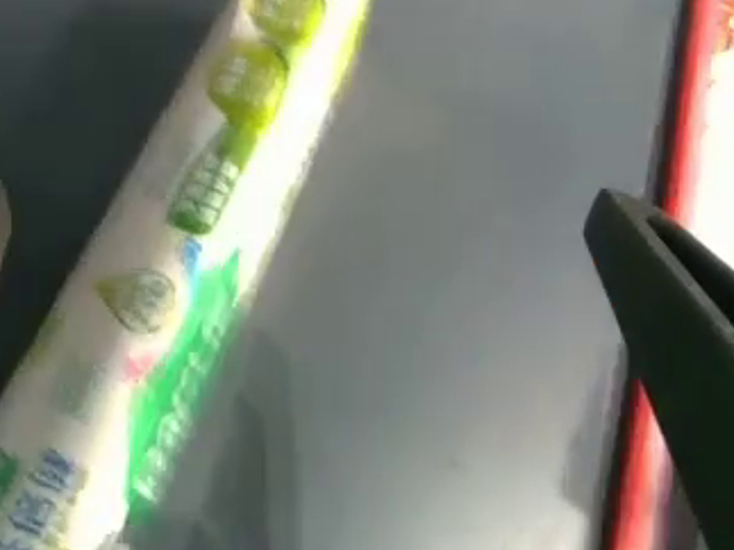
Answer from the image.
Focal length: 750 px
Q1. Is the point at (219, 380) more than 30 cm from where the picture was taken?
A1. no

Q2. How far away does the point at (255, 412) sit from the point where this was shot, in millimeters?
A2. around 230 mm

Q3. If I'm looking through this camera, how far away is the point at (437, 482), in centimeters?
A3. around 23.5 cm

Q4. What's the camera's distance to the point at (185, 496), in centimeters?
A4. around 21.4 cm

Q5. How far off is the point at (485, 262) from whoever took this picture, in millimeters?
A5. around 272 mm

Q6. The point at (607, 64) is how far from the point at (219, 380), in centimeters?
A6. around 21.0 cm

